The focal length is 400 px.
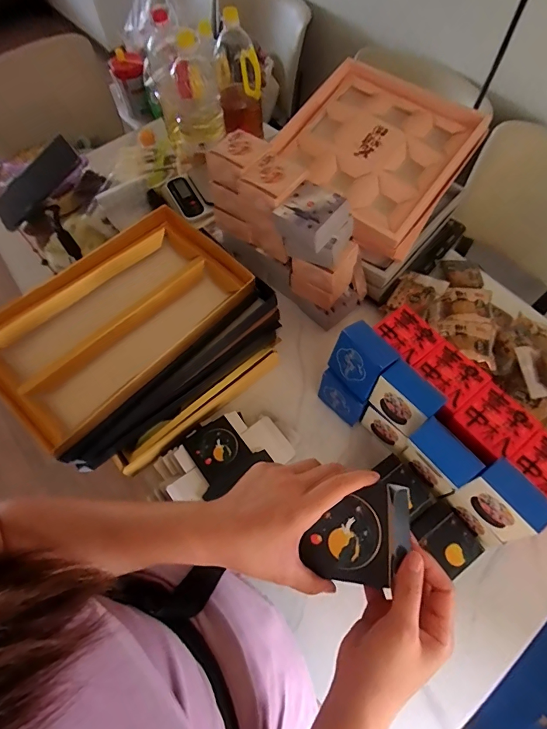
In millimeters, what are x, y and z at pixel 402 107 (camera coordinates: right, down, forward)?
(251, -499, 772)

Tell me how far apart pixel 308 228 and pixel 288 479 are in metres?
0.401

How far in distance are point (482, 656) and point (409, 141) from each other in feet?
2.811

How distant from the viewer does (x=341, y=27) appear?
115.6 cm

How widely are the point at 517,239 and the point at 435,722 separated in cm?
107.1

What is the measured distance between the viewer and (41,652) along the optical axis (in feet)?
0.693

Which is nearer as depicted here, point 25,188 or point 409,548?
point 409,548

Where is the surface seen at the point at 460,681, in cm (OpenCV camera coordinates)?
(25.2, 42.6, 53.5)

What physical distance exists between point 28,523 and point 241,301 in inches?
15.97

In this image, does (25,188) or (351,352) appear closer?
(351,352)

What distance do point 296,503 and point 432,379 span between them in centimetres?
33.5

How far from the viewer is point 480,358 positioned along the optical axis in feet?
2.259

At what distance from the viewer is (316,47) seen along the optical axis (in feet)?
3.912

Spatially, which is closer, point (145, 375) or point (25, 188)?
point (145, 375)

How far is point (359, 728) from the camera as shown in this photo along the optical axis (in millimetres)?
292

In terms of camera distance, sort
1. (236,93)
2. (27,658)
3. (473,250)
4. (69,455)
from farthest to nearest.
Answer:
(473,250) > (236,93) > (69,455) > (27,658)

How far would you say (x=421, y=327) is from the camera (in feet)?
2.022

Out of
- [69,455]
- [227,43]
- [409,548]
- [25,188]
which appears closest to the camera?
[409,548]

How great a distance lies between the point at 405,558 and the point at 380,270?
553mm

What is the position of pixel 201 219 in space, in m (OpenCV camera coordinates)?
(-0.158, -0.319, 0.879)

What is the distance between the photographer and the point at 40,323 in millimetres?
625

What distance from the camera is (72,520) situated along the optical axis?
1.166 ft

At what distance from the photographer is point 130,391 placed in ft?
1.827
